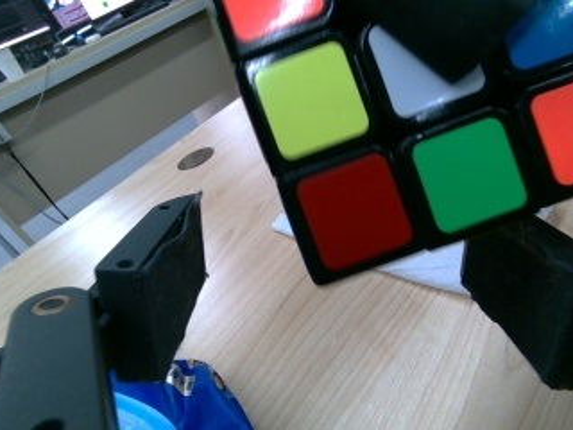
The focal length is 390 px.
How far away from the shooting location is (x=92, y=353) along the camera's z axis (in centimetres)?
6.6

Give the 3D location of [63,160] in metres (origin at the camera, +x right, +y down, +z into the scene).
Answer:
(-0.820, -0.201, 1.442)

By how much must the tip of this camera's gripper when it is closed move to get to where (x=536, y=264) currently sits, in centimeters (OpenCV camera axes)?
(4.5, 0.9, -2.4)

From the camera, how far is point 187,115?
5.795 feet

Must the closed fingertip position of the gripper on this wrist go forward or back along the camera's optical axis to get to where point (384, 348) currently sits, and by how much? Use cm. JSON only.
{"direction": "forward", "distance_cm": 8.7}

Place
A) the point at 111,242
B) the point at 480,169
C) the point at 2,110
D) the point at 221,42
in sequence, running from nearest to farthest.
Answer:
the point at 480,169 < the point at 111,242 < the point at 2,110 < the point at 221,42

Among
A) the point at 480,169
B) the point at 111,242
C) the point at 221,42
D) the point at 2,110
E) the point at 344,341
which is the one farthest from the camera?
the point at 221,42

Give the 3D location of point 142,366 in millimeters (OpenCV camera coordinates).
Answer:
(-32, 34, 88)

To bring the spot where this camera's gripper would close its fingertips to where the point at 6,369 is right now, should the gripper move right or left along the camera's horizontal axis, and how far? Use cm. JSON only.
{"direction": "left", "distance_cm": 5.7}

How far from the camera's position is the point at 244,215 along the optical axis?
0.341m

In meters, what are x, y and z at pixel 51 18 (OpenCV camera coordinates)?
(-1.000, -0.834, 1.661)

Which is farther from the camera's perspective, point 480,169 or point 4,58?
point 4,58

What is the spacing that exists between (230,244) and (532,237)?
24.8 centimetres

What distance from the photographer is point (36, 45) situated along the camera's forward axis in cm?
154.6

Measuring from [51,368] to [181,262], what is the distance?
4.4cm

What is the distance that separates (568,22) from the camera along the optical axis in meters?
0.052

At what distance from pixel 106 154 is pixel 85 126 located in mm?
131

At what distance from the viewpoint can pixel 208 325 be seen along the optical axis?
0.255 m

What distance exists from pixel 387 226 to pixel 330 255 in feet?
0.035

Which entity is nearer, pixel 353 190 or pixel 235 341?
pixel 353 190

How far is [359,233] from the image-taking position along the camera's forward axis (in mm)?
61

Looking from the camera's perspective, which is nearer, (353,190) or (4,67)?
(353,190)

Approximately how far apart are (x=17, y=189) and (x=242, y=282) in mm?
1423

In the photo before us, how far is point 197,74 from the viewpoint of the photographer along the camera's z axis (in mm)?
1757

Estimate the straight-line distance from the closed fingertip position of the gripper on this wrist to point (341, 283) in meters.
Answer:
0.138

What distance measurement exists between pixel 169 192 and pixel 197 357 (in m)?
0.235

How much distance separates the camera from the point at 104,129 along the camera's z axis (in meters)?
1.519
